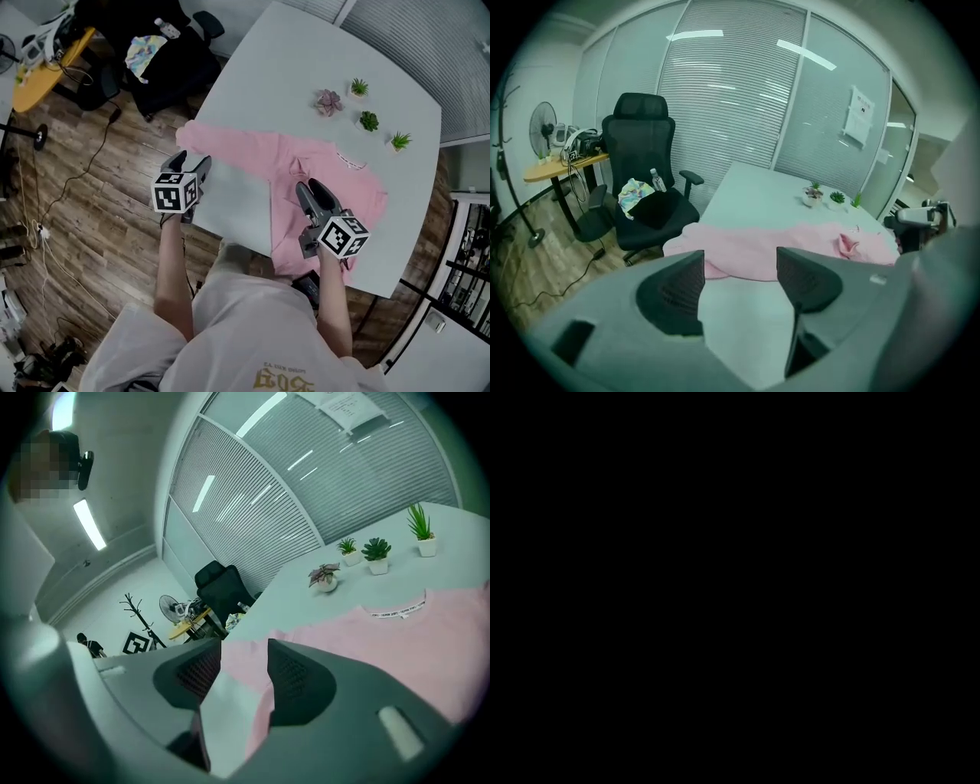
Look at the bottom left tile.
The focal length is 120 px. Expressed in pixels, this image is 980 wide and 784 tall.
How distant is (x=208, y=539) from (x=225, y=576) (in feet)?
1.760

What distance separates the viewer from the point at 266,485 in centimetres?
65.3

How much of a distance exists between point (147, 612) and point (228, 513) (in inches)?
118.99

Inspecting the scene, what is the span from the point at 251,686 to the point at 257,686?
0.019 meters

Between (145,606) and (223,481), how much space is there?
125.28 inches

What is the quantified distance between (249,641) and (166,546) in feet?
8.905

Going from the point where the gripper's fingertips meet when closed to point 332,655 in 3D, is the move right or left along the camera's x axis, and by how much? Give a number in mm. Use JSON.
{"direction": "right", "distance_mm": 58}

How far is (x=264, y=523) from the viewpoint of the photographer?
0.833 meters

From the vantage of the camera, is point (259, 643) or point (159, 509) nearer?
point (259, 643)

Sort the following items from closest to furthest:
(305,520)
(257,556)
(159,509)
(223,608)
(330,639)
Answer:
(330,639) → (305,520) → (257,556) → (223,608) → (159,509)

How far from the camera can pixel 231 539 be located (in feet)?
3.647

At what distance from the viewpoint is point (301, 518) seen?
2.181ft

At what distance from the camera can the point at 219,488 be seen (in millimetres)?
846

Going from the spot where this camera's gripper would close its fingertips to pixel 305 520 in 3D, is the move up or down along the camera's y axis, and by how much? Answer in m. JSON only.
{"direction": "up", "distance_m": 0.474}

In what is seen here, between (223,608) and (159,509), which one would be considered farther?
(159,509)

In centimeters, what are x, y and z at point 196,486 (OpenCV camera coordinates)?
(-51.4, -102.0, 94.6)

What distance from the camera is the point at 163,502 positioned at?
139.8cm

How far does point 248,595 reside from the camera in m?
1.214

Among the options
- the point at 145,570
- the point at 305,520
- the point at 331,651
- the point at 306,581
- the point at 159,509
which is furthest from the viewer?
the point at 145,570

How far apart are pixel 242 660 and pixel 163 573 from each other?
3.458m

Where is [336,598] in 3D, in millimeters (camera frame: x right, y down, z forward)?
(235, 37, 258)

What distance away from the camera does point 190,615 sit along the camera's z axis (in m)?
1.290

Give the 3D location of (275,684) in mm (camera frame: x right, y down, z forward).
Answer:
(25, 81, 75)

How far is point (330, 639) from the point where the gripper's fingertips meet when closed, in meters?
0.186

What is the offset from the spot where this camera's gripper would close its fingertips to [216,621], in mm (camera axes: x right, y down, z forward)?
(-424, 508, 1571)

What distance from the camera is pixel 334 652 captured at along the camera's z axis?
0.150 metres

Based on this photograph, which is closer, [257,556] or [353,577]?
[353,577]
